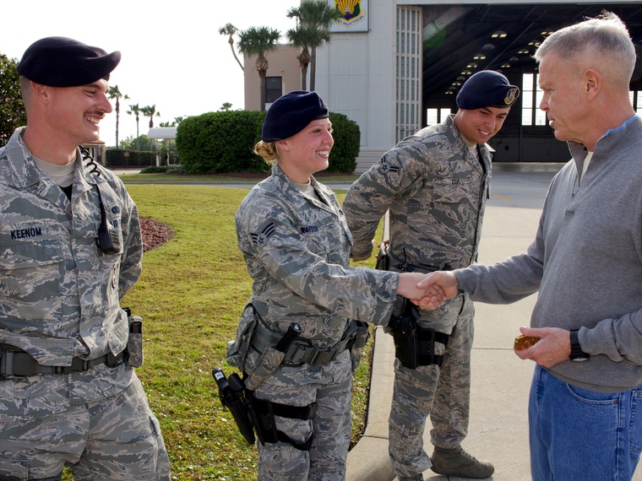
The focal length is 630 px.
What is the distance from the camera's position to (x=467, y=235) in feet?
11.4

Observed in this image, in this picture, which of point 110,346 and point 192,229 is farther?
point 192,229

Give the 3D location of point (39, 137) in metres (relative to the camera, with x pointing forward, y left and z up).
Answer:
(2.30, 1.03, 0.38)

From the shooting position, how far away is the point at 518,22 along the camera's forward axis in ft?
113

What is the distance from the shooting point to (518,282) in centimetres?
259

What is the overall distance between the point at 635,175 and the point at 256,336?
1.52 m

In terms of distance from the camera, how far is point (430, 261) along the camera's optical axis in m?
3.43

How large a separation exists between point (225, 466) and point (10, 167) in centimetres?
206

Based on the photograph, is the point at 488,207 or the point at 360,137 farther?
the point at 360,137

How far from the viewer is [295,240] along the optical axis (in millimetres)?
2463

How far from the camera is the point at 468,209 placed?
3.46 metres

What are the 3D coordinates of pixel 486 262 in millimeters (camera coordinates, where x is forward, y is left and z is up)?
(8693, -2283, -298)

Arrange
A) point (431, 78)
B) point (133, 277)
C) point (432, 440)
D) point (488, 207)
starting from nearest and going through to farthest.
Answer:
point (133, 277) → point (432, 440) → point (488, 207) → point (431, 78)

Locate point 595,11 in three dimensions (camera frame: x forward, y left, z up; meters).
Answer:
(31.82, -13.88, 11.57)

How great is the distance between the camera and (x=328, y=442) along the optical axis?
2683mm

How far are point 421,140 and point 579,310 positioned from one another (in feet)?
5.36

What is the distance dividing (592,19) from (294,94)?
1.21 metres

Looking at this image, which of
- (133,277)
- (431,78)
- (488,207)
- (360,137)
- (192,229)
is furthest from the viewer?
(431,78)

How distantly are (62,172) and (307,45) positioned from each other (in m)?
30.8

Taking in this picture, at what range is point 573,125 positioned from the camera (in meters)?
2.07

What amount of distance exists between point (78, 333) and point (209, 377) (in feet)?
8.39

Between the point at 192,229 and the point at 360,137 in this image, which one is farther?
the point at 360,137

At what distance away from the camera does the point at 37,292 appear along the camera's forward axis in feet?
7.16
